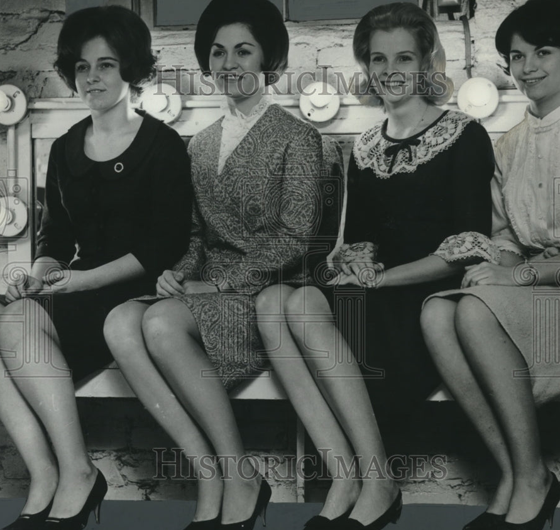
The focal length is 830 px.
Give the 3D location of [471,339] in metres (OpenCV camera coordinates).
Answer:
(0.58, 0.22, 2.51)

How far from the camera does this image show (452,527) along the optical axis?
8.61ft

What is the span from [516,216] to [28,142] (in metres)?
1.61

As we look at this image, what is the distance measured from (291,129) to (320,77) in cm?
21

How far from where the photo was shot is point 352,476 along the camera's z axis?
2584 millimetres

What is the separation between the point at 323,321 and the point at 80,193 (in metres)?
0.89

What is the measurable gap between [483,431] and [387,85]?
1121mm

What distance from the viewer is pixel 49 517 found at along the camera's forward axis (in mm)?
2683

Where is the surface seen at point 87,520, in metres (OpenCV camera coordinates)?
(-0.62, 0.82, 2.69)

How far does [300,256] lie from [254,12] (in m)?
0.80

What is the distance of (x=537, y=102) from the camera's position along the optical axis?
263 cm

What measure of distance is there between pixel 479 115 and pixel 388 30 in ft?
1.30

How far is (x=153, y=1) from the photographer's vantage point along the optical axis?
2745mm

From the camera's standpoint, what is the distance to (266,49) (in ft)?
8.72

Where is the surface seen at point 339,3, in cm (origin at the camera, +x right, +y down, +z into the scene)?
(19, -85, 270)

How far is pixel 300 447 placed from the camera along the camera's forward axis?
2660 millimetres

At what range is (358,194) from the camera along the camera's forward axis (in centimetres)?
263

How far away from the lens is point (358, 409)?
256 cm
